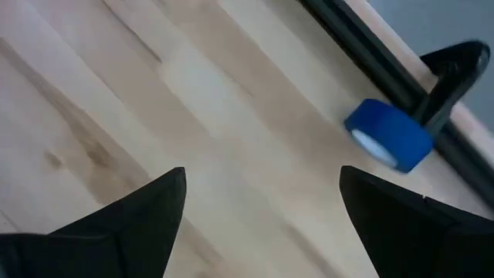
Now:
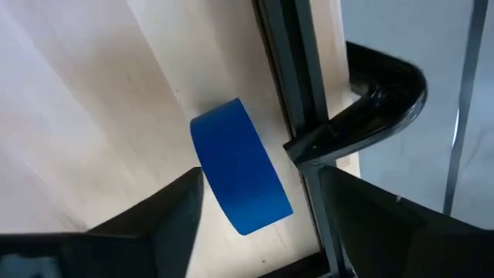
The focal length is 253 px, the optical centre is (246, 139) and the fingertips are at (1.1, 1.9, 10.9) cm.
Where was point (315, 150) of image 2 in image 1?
[428, 112]
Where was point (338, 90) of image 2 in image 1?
[428, 79]
